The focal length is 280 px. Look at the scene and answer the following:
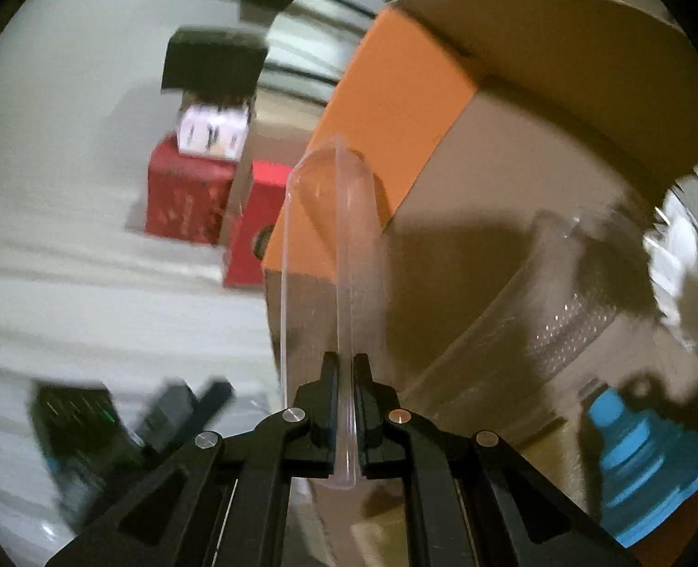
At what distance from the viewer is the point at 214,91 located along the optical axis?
460mm

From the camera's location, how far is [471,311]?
16.5 centimetres

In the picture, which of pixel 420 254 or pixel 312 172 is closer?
pixel 312 172

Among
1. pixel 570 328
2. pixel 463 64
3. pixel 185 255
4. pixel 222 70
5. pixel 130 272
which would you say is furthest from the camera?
pixel 185 255

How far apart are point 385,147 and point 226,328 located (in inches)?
20.66

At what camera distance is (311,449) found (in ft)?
0.220

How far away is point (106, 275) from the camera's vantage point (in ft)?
1.551

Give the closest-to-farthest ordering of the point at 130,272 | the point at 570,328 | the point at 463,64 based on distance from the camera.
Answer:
the point at 570,328 < the point at 463,64 < the point at 130,272

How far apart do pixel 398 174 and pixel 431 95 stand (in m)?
0.068

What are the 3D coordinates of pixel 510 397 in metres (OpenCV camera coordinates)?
(0.092, 0.065, 0.133)

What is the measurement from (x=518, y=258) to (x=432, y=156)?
10.5 centimetres

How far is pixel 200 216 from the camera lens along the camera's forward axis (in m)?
0.592

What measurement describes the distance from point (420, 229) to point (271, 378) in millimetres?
471

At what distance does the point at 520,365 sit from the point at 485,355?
25 millimetres

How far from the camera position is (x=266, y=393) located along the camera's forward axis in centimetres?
54.8

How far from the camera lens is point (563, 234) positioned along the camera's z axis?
0.115m

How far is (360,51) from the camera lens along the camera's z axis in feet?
0.415

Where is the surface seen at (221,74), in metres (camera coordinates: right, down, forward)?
(-0.264, -0.440, 0.429)

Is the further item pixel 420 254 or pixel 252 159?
pixel 252 159

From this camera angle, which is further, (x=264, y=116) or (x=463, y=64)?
(x=264, y=116)

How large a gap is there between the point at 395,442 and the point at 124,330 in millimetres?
599

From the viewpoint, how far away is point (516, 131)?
0.441 ft

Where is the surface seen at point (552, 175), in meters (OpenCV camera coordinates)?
(0.112, -0.060, 0.118)
